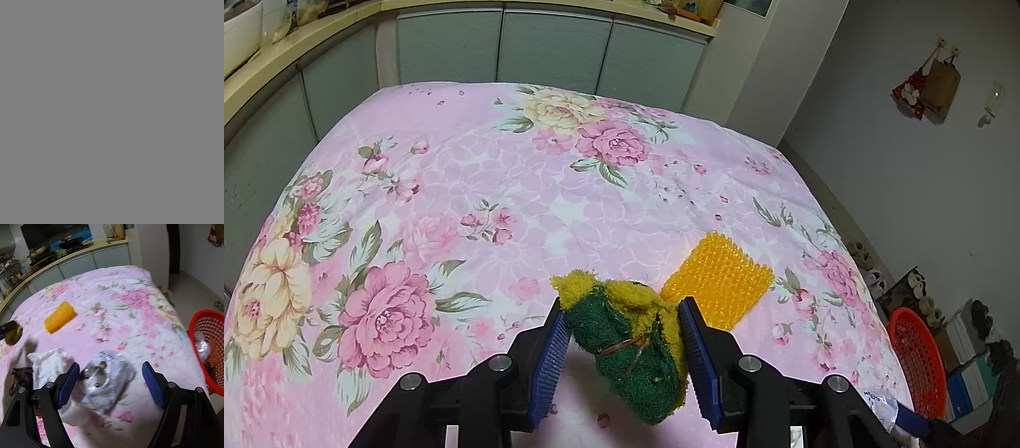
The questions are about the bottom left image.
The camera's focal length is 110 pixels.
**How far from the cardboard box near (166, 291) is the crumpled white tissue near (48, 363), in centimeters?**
Approximately 117.0 centimeters.

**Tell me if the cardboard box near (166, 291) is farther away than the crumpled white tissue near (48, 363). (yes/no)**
Yes

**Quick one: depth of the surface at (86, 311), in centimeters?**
Estimated at 22.7 centimeters.

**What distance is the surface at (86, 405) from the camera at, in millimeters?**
Maybe 94 millimeters.

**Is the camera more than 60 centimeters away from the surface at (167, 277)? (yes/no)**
Yes

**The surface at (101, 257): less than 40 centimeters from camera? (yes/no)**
No

